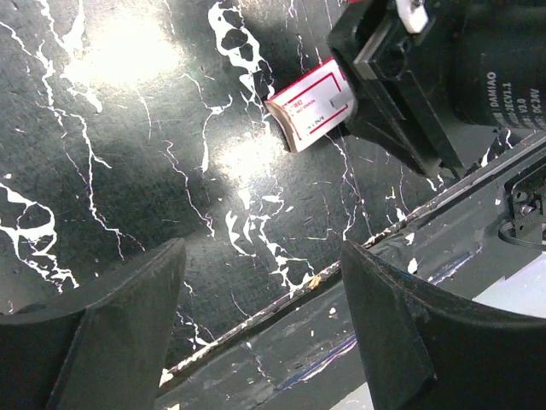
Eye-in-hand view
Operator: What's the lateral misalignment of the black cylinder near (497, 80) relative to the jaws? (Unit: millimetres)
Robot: right 82
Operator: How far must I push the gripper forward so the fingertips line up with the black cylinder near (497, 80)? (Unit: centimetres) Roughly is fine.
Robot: 3
